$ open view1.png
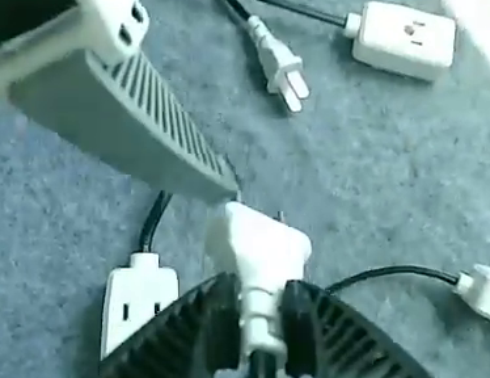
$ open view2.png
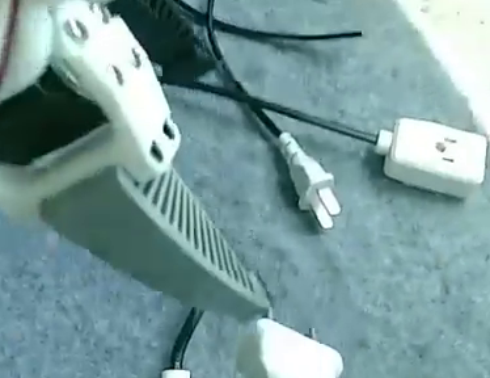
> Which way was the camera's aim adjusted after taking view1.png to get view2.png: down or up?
up
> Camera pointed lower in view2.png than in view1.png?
no
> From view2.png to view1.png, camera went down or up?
down
